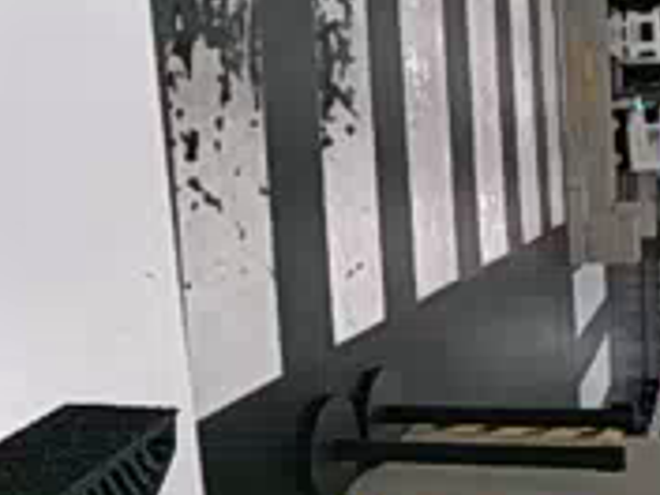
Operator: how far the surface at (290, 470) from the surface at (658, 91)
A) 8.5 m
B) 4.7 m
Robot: A
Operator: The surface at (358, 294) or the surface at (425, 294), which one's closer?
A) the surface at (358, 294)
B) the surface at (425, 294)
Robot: A
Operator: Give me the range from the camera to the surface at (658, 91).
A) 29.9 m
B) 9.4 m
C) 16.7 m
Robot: B
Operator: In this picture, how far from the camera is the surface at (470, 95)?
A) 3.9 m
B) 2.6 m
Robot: A
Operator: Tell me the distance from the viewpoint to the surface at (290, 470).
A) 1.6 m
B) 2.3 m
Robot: B
